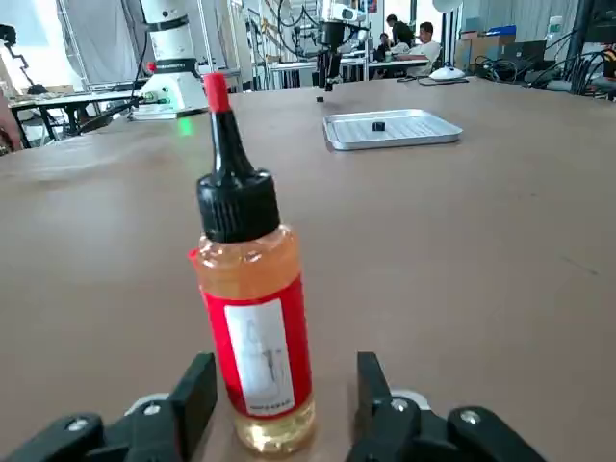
Depth-wise, of the surface at (168, 376) and the surface at (445, 154), the nearer is the surface at (168, 376).
Of the pair the surface at (265, 425) and the surface at (386, 136), the one farther out is the surface at (386, 136).
The real-world distance between the surface at (445, 154) and the oil bottle located at (255, 328) is approximately 17.5 inches.
Depth-wise, the surface at (577, 346) exceeds the oil bottle located at (255, 328) by 2.5 inches.
The distance between the lens and the surface at (239, 256) is 4.1 inches.
